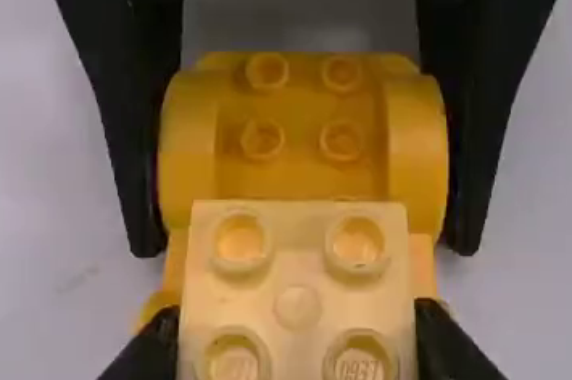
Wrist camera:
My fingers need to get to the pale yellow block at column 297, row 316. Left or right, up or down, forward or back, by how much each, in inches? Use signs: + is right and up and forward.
[0.0, 0.5, -0.3]
